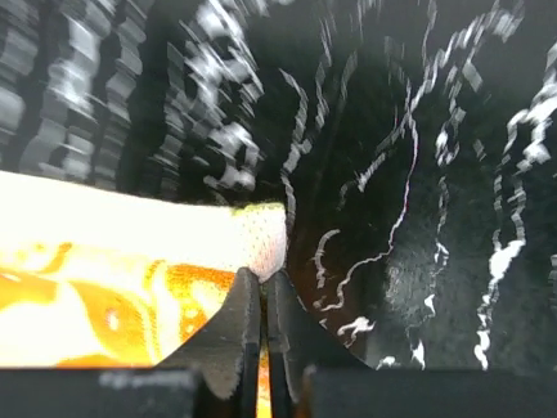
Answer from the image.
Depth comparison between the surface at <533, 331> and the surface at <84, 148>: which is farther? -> The surface at <84, 148>.
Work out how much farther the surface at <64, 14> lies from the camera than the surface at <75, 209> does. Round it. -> 7 inches.
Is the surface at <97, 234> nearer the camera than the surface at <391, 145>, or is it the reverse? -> The surface at <97, 234>.
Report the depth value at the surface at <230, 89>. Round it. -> 14 inches.
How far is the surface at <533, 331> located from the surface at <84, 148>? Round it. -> 13 inches.
